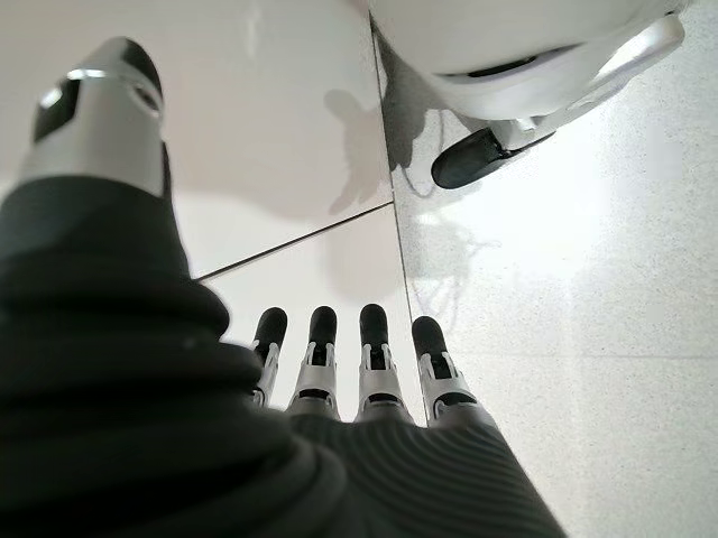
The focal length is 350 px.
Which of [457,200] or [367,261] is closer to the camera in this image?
[367,261]

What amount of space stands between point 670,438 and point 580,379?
0.471 ft

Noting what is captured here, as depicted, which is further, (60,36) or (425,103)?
(425,103)

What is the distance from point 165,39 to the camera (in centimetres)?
16.7

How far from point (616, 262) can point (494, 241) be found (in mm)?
158

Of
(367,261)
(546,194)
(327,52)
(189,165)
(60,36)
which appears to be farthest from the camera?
(546,194)

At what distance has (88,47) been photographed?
13.3 cm

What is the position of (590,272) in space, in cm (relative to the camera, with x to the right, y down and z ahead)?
(36.9, 3.6, 52.3)

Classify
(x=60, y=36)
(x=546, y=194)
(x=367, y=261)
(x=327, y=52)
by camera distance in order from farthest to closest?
(x=546, y=194) > (x=367, y=261) > (x=327, y=52) > (x=60, y=36)

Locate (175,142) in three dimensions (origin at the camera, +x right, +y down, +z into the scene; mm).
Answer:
(-76, -50, 169)

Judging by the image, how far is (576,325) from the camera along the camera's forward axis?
1.786ft

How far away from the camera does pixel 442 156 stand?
0.53 metres

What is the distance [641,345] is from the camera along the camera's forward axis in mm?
522

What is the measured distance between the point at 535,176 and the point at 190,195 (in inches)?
19.89

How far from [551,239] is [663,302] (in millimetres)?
164

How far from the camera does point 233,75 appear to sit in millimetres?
213

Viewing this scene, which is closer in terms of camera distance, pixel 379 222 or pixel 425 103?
pixel 379 222

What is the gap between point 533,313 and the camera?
1.837ft

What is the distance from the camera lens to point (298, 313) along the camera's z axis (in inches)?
10.22

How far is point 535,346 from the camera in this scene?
571 mm

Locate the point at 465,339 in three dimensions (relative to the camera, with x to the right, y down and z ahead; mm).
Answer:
(220, 155, 606)

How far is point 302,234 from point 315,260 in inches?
1.16

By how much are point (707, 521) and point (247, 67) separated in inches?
34.55
